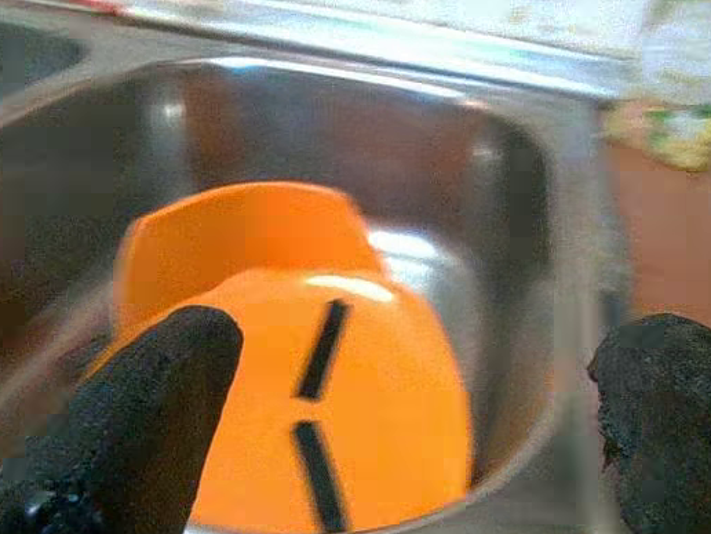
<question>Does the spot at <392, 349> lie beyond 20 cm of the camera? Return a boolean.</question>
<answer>True</answer>
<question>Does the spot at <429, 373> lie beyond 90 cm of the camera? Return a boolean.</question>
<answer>False</answer>
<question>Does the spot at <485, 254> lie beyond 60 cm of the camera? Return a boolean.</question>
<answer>False</answer>
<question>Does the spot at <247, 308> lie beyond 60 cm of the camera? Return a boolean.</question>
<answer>False</answer>
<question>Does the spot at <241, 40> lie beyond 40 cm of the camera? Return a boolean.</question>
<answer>True</answer>
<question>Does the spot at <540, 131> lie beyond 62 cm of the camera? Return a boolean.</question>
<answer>False</answer>
